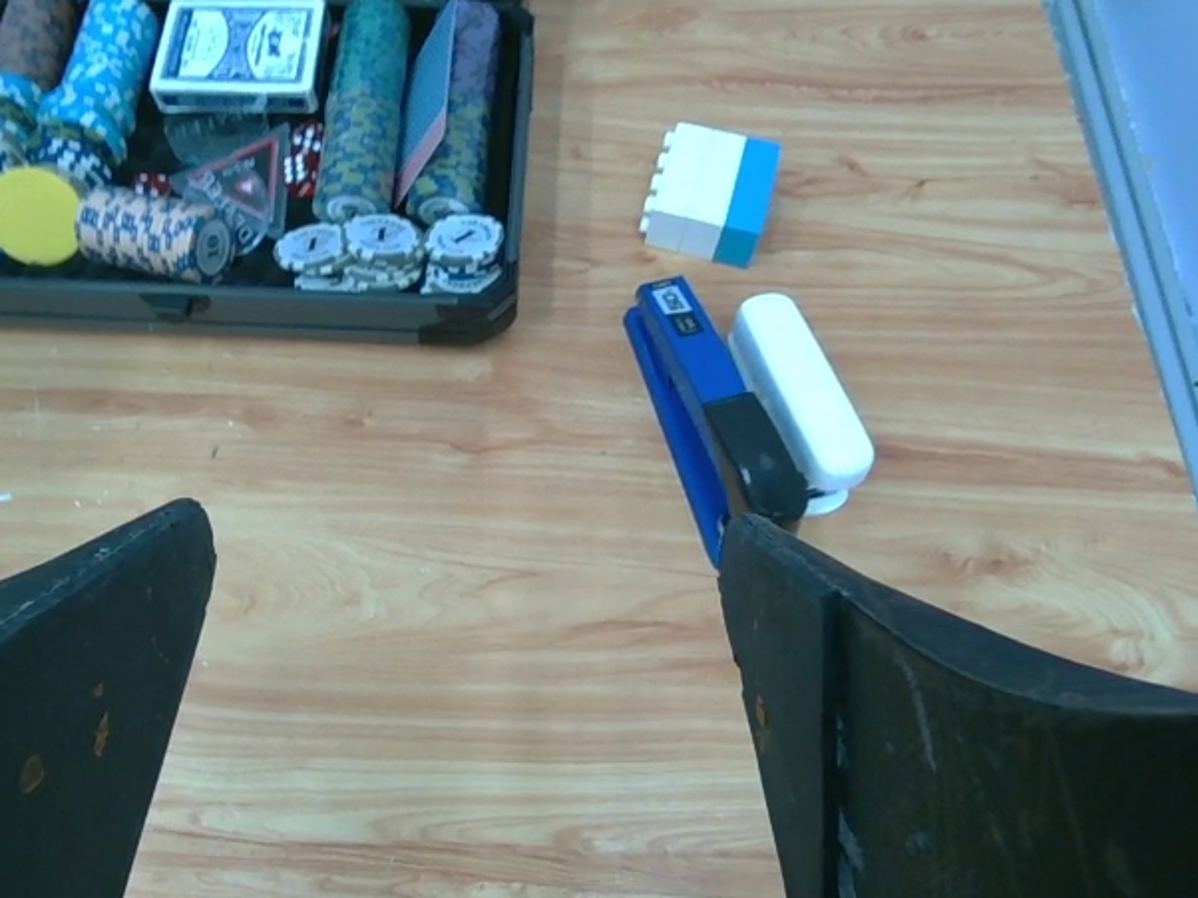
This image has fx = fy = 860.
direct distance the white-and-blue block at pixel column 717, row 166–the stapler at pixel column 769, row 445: 18 cm
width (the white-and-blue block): 6 cm
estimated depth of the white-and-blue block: 46 cm
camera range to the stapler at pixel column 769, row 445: 36 cm
